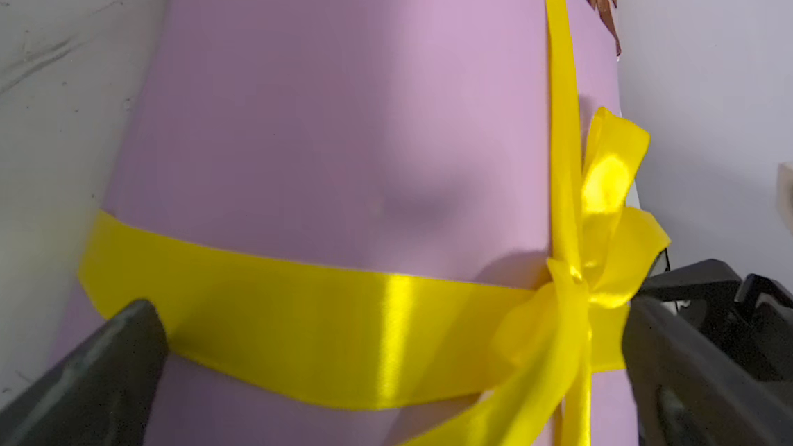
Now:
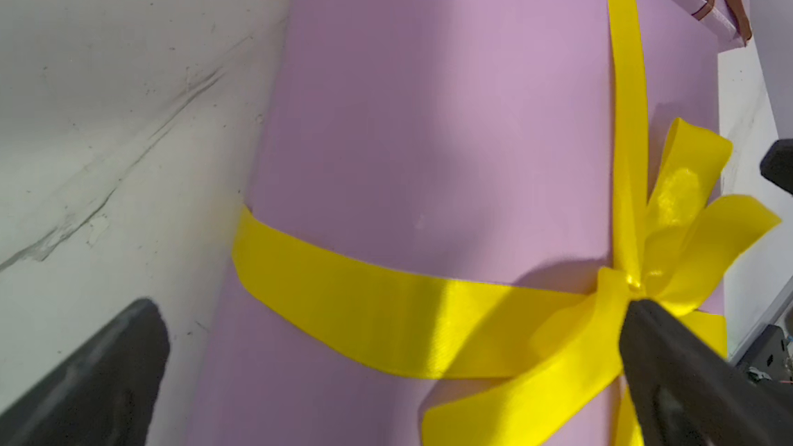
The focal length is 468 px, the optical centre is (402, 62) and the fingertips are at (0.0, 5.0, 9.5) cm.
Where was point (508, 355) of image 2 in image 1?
[466, 361]
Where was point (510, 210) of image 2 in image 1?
[467, 195]
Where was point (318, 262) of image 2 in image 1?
[223, 267]
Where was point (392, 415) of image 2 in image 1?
out of view
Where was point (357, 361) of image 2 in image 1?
[288, 397]
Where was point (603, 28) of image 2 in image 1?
[540, 5]
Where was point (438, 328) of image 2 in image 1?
[404, 340]
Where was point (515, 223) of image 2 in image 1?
[473, 210]
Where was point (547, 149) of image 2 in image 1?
[498, 122]
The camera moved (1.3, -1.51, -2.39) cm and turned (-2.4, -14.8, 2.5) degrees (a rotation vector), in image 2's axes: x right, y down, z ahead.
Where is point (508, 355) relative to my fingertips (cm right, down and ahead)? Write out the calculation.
Match in image 1: (466, 361)
Lens distortion: small
With the camera's turn undone = (466, 361) rotated by (2.4, 14.8, -2.5) degrees = (607, 349)
Parallax in x = 607 - 508 = 99 px
Pixels from centre = 607 - 402 = 205 px
Depth = (focal length * move right - pixels from centre * move ahead) / parallax = (468 * 1.3 - 205 * (-2.39)) / 99 = (608.4 - (-489.95)) / 99 = 1098.35 / 99 = 11.1 cm
Right of the camera ≈ 2.5 cm
Down from the camera ≈ 6.5 cm
From the fingertips = (right, down, depth) - fingertips = (2.5, 6.5, 11.1) - (0.0, 5.0, 9.5) = (2.5, 1.5, 1.6) cm
Between the fingers? no
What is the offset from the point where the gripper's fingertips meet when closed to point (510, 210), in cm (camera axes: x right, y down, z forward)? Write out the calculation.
Match in image 1: (467, 195)
Lens distortion: small
With the camera's turn undone = (467, 195) rotated by (2.4, 14.8, -2.5) degrees = (602, 177)
Parallax in x = 602 - 510 = 92 px
Pixels from centre = 602 - 402 = 200 px
Depth = (focal length * move right - pixels from centre * move ahead) / parallax = (468 * 1.3 - 200 * (-2.39)) / 92 = (608.4 - (-478)) / 92 = 1086.4 / 92 = 11.8 cm
Right of the camera ≈ 2.7 cm
Down from the camera ≈ 3.5 cm
From the fingertips = (right, down, depth) - fingertips = (2.7, 3.5, 11.8) - (0.0, 5.0, 9.5) = (2.7, -1.5, 2.3) cm
Between the fingers? no
